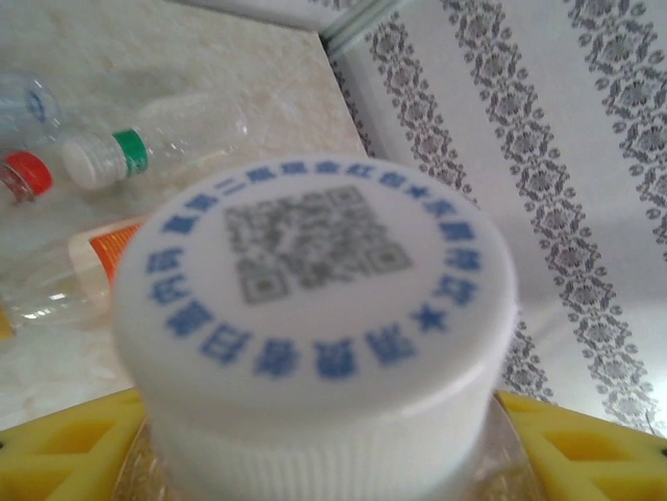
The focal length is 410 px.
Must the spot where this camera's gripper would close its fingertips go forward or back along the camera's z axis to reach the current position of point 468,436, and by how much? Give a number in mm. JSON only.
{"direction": "back", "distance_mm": 37}

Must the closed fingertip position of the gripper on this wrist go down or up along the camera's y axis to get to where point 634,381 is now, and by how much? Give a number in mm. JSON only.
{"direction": "down", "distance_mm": 148}

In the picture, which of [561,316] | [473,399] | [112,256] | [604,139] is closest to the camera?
[473,399]

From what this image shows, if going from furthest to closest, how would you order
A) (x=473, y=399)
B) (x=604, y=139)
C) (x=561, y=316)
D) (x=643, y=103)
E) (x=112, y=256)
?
(x=561, y=316), (x=604, y=139), (x=643, y=103), (x=112, y=256), (x=473, y=399)

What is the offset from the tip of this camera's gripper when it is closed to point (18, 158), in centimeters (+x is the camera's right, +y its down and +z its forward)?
(-20.0, -9.6, 16.8)

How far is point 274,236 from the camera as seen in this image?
6.3 centimetres

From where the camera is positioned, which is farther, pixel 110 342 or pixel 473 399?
pixel 110 342

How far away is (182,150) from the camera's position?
364mm

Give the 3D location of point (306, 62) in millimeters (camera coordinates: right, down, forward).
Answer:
(-29, -284, 606)

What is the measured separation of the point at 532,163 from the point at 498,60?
0.153 metres

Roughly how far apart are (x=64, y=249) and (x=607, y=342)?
0.680 m

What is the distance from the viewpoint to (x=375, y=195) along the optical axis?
7.0cm

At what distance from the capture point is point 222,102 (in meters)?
0.409

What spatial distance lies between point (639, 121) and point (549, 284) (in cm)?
24.3

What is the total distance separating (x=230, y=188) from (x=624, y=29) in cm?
61.4

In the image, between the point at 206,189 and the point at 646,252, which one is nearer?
the point at 206,189

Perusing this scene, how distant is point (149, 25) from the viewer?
1.374 ft

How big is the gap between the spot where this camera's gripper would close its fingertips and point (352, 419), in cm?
5.2

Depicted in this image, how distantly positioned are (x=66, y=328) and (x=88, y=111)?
0.185m

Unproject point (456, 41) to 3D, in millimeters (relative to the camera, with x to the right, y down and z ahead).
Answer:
(192, -313, 599)

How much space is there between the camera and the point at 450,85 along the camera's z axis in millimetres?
622

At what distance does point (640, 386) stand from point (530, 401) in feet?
2.166

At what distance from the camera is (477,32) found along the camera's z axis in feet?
1.904

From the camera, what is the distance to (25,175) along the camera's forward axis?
0.262m

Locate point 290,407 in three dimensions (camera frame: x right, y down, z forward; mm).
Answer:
(-4, 17, 45)

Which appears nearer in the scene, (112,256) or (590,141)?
(112,256)

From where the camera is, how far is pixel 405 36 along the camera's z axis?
0.642m
